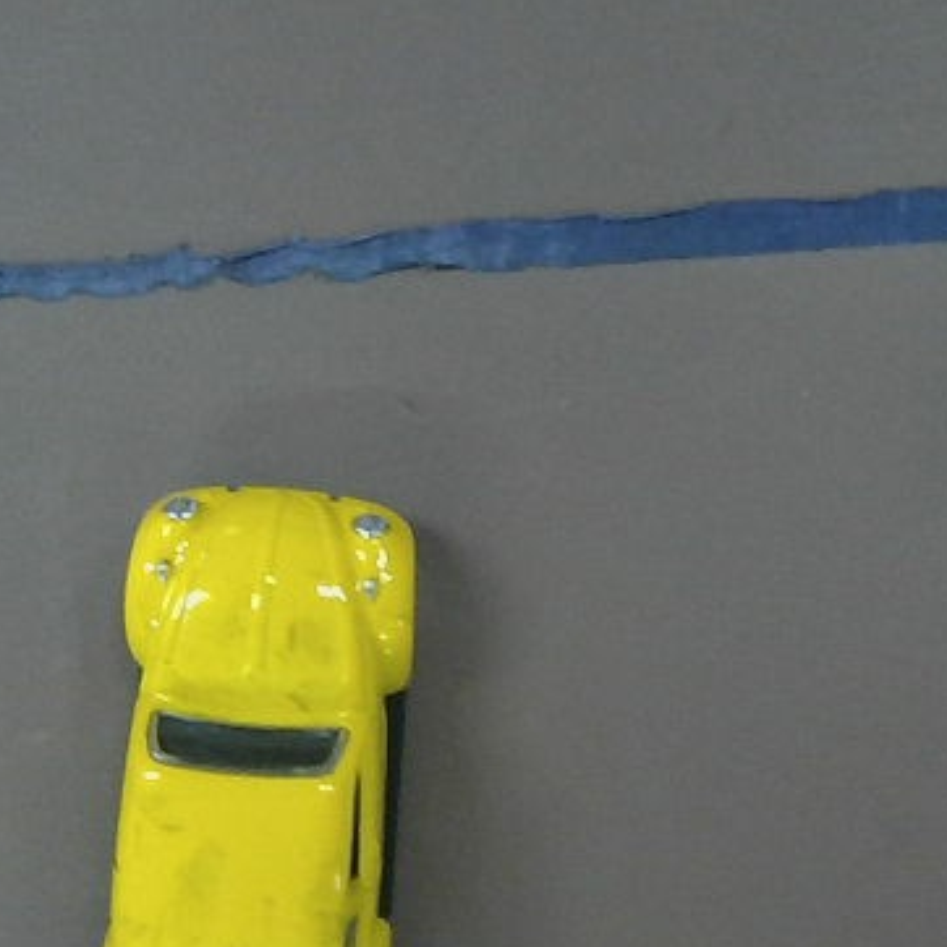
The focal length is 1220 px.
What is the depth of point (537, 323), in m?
0.218
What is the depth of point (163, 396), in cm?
22.2
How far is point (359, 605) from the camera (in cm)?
19.3
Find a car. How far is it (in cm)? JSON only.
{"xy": [268, 595], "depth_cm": 19.1}
